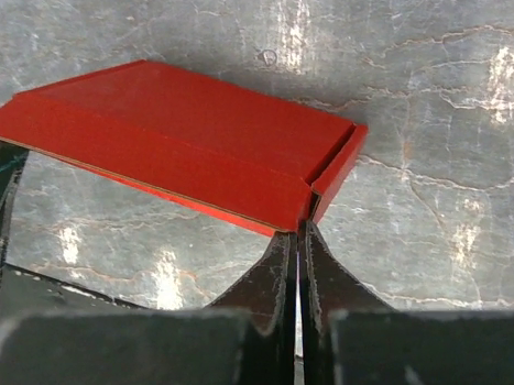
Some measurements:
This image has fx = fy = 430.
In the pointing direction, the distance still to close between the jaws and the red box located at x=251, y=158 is 22mm.
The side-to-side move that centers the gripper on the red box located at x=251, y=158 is 16mm left.
